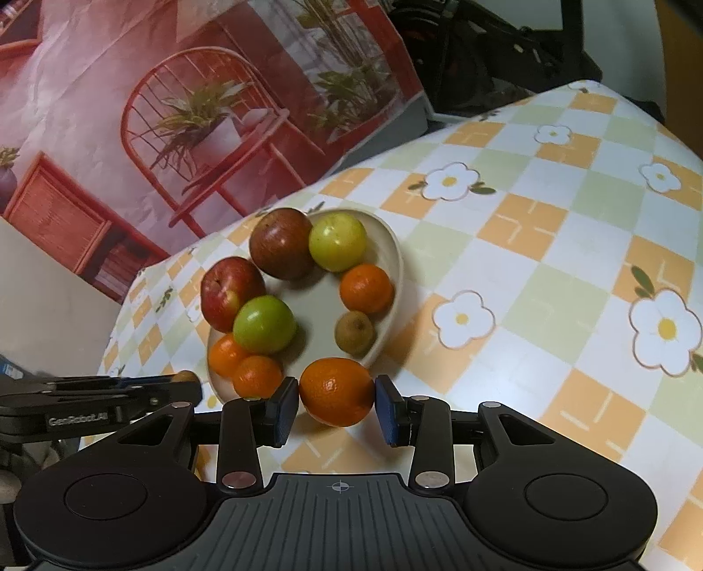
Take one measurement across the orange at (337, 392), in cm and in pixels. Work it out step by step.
Physical size ≈ 3.0 cm
Endpoints: (337, 357), (337, 426)
Size in the image = 426 − 357 = 69 px
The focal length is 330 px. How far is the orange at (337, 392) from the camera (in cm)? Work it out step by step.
Distance = focal length × physical size / size in the image = 330 × 3.0 / 69 = 14.3 cm
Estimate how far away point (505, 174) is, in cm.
24.3
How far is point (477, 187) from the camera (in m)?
0.252
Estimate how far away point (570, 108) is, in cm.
23.8
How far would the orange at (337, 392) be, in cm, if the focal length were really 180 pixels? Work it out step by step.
Distance = focal length × physical size / size in the image = 180 × 3.0 / 69 = 7.8 cm
